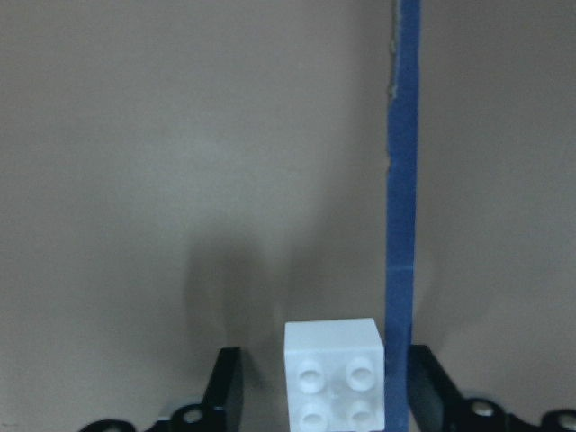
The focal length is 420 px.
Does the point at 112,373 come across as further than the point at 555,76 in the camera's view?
Yes

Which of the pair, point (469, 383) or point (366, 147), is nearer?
point (366, 147)

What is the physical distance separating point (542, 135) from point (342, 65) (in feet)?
0.231

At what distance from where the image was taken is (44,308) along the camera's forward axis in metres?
0.151

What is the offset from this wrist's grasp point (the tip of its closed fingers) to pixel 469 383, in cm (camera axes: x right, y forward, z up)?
(5.7, 0.0, -0.7)

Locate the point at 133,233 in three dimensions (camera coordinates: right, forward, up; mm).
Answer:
(-54, 145, -6)

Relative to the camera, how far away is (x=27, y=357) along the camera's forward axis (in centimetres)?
15.6

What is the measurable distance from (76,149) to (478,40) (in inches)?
5.26

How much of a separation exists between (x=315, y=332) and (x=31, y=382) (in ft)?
0.365

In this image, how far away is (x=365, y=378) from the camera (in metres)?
0.137

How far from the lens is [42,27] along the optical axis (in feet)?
0.421

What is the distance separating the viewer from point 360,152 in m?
0.139

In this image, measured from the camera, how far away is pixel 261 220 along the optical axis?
0.144 metres

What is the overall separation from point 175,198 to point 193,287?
33 millimetres

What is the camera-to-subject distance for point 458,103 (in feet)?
0.443

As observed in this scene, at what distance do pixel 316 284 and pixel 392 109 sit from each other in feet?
0.216

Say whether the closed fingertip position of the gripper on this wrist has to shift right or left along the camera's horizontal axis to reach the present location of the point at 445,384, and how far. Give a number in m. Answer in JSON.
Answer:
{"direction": "right", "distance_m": 0.034}

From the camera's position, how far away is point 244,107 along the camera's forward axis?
5.30 inches

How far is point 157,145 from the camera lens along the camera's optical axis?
138mm

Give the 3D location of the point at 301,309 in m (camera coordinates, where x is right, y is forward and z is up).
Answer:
(0.004, 0.153, -0.034)

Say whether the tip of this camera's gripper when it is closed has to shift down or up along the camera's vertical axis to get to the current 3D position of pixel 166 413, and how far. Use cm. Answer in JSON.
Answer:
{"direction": "down", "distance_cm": 1.9}

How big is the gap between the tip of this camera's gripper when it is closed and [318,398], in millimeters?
22

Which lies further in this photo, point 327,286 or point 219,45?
point 327,286

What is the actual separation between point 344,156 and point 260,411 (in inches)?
4.08

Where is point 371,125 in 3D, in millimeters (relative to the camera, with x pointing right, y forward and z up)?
(26, 137, 30)
